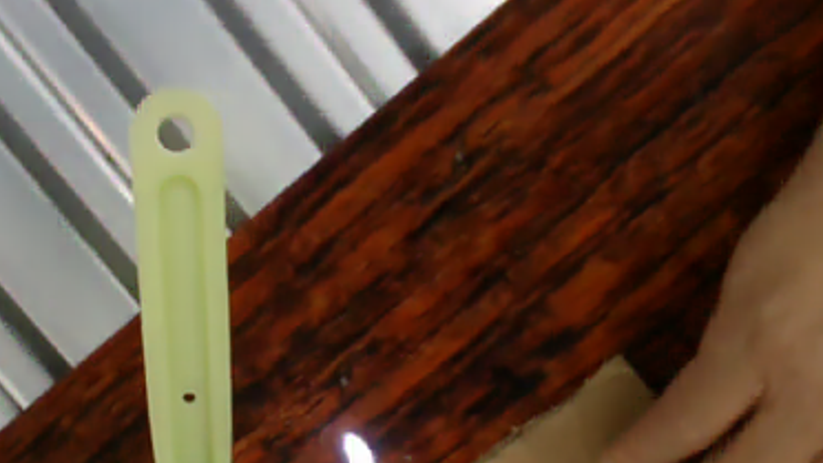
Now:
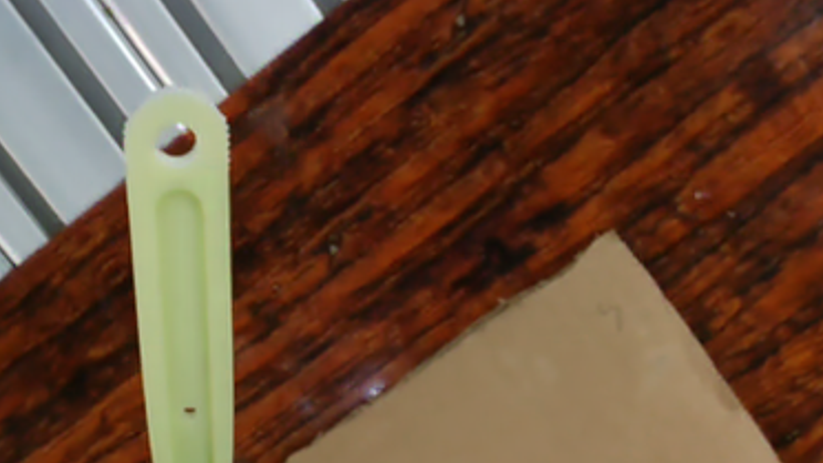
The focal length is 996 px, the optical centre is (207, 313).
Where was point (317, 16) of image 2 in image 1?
[317, 155]
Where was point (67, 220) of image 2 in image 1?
[75, 362]
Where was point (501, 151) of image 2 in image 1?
[506, 280]
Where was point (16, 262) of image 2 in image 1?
[24, 406]
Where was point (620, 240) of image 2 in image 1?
[628, 364]
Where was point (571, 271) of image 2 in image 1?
[582, 396]
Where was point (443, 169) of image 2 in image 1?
[449, 300]
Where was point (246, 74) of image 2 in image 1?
[249, 213]
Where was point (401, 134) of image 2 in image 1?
[407, 266]
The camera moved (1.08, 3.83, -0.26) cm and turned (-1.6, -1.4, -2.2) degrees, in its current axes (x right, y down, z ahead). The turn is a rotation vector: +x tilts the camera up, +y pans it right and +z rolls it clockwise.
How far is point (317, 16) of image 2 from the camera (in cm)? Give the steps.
Match in image 1: (317, 155)
Lens distortion: small
With the camera's turn undone = (317, 155) rotated by (1.6, 1.4, 2.2) degrees = (349, 131)
Shift in y = 131 - 16 = 115 px
Pixels from centre = 131 - 313 = -182 px
Depth = (focal length × move down - pixels from centre × move ahead) / shift = (996 × 3.83 - (-182) × (-0.26)) / 115 = (3814.68 - 47.32) / 115 = 3767.36 / 115 = 32.8 cm
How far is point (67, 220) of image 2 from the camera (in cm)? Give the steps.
Match in image 1: (75, 362)
Lens distortion: small
With the camera's turn undone = (75, 362) rotated by (1.6, 1.4, 2.2) degrees = (99, 329)
Shift in y = 329 - 220 = 109 px
Pixels from centre = 329 - 313 = 16 px
Depth = (focal length × move down - pixels from centre × move ahead) / shift = (996 × 3.83 - 16 × (-0.26)) / 109 = (3814.68 - (-4.16)) / 109 = 3818.84 / 109 = 35.0 cm
